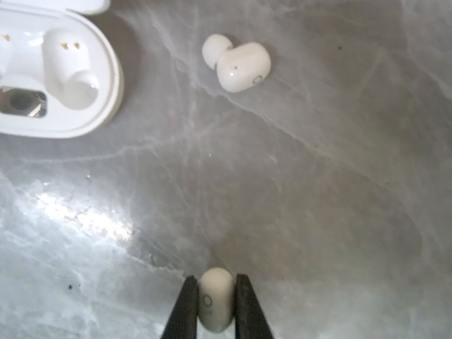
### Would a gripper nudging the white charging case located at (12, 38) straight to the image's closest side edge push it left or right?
left

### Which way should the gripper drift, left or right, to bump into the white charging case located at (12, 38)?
left

